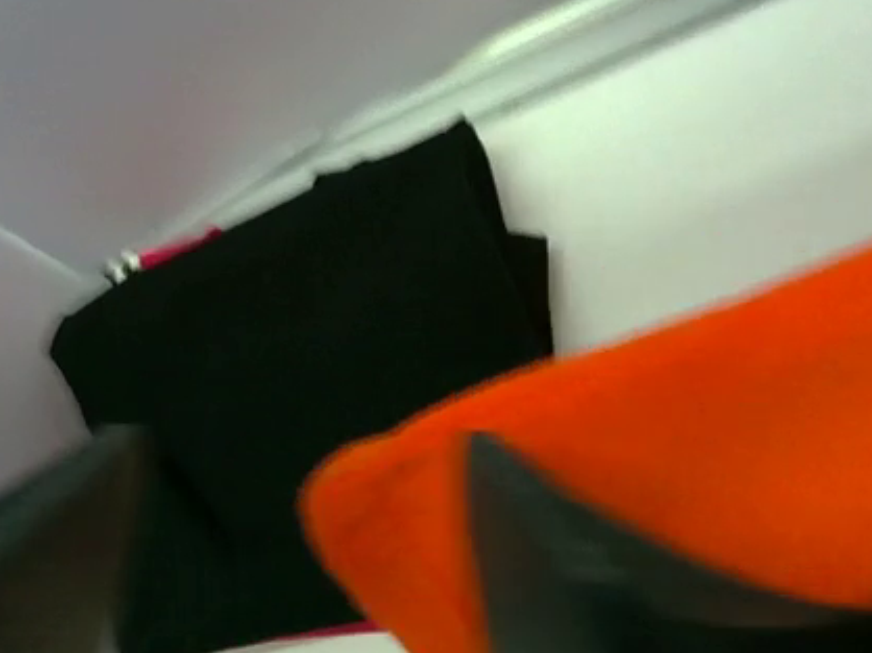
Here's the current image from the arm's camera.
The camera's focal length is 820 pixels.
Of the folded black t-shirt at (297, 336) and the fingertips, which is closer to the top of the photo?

The folded black t-shirt at (297, 336) is nearer the top of the photo than the fingertips.

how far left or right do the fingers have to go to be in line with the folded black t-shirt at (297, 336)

Should be 1.3 cm to the left.

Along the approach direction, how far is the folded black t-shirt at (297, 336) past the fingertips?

Approximately 20.2 cm.

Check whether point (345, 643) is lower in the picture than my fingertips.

Yes.

